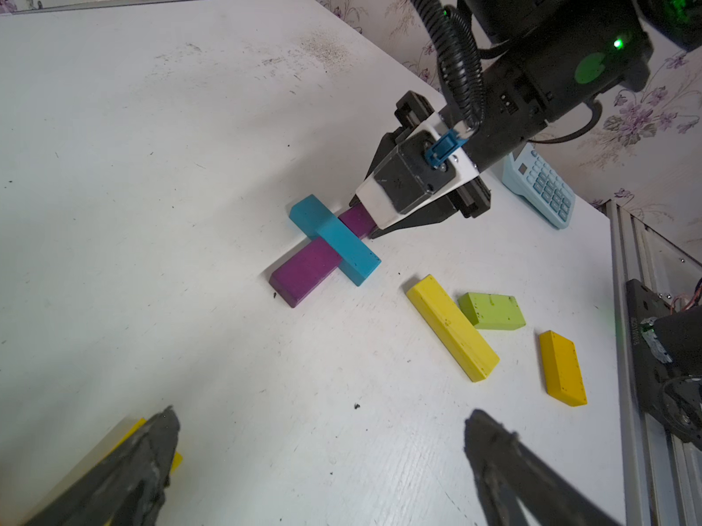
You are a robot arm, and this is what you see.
Question: am i right that the point at x=445, y=275 is further from camera than the point at x=347, y=398
True or false?
Answer: True

Question: The point at x=288, y=36 vs the point at x=254, y=168: how much deeper into the scene is the first? Reply in plain English.
Answer: Around 17.9 centimeters deeper.

Question: Estimate the distance that separates the point at x=254, y=168 and the point at x=73, y=209. Reply in plain English.
Answer: The distance is about 15.0 centimeters.

Question: What's the z-distance of the point at x=18, y=253 from the camera? Reply in plain English.
Answer: About 16.8 centimeters from the camera.

Question: Check if the point at x=73, y=209 is closer to camera than the point at x=187, y=180. True or false?
Answer: True

